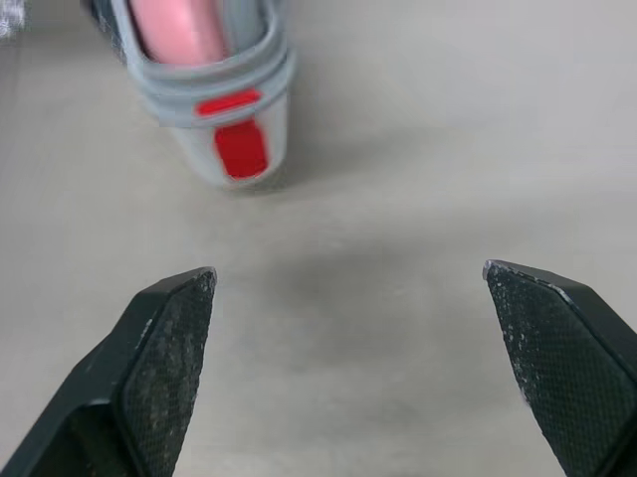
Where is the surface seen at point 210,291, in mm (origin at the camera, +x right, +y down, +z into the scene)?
(-29, 13, 101)

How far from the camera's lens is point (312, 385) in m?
0.140

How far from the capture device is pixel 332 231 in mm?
171

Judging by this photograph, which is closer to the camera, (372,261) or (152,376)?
(152,376)

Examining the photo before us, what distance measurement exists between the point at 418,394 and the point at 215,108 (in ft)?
0.352

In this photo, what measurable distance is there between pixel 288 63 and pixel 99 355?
0.082 m

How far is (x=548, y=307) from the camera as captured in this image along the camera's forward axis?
0.248 ft

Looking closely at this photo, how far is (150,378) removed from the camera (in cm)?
6.3

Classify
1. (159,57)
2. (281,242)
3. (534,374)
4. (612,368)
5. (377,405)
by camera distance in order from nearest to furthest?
(612,368)
(534,374)
(159,57)
(377,405)
(281,242)

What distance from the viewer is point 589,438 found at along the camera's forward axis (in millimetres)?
64

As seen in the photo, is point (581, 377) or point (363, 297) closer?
point (581, 377)

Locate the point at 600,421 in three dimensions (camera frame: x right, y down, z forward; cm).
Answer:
(4.4, 2.9, 6.1)

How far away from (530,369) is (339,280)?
8.8 centimetres

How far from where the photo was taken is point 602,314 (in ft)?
0.223

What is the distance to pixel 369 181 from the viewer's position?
18.1 centimetres

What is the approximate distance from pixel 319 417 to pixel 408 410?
30mm

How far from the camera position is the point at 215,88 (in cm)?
9.5

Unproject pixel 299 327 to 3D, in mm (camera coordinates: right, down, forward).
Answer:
(-9, 34, 151)

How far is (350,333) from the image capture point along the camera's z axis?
15.0cm

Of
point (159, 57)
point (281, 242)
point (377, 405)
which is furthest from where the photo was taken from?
point (281, 242)

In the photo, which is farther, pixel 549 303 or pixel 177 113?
pixel 177 113

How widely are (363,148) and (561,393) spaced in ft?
0.457

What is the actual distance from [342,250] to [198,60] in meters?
0.095
